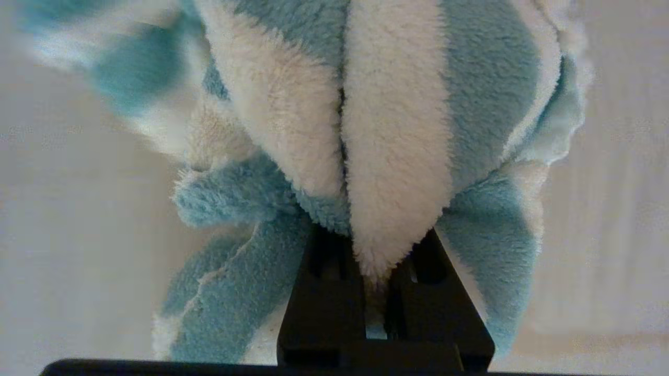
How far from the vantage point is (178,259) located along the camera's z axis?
0.193 meters

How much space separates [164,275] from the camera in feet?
0.632

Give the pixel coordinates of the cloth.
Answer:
(397, 130)

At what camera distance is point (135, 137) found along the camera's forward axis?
0.602ft

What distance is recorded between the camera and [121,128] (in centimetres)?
18.1
